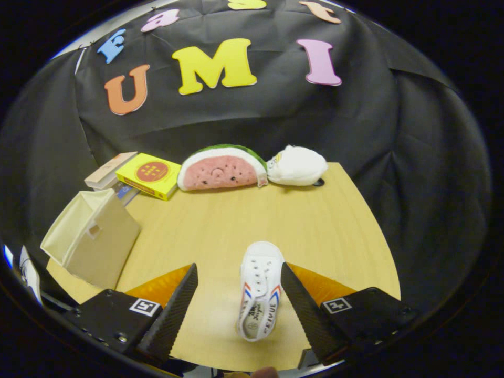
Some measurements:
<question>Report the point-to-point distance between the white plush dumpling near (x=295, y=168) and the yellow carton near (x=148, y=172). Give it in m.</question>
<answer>0.509 m</answer>
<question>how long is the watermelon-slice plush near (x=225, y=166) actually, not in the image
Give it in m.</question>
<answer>0.266 m</answer>
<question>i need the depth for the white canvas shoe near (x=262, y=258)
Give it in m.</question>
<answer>0.273 m</answer>
